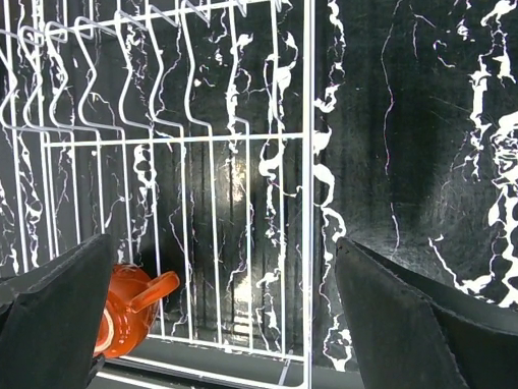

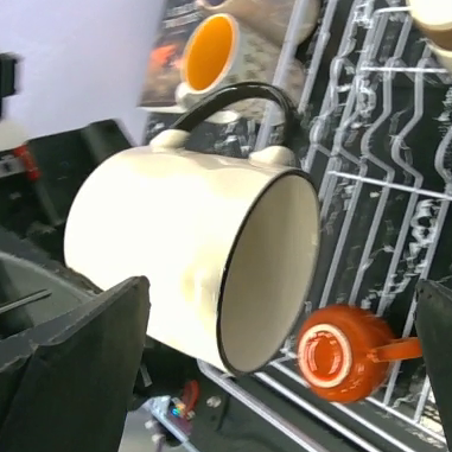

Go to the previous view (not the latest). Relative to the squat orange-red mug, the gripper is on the right.
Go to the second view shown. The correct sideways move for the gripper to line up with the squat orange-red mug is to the right.
